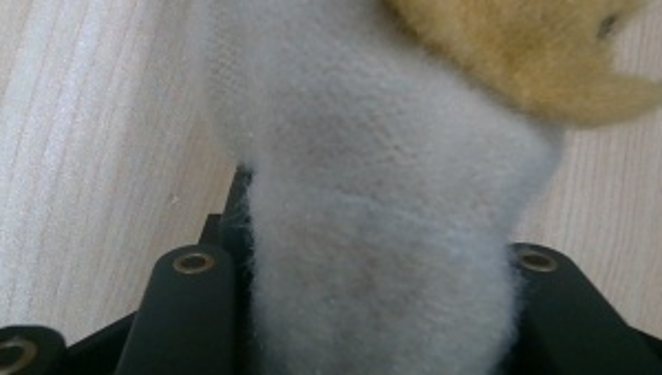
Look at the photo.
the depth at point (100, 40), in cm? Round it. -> It's about 13 cm away.
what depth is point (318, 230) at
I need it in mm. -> I'd say 70 mm.
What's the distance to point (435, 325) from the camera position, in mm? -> Its depth is about 67 mm.
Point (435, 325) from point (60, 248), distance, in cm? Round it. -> Close to 10 cm.
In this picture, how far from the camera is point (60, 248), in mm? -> Point (60, 248) sits about 120 mm away.
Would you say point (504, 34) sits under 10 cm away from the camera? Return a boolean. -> True
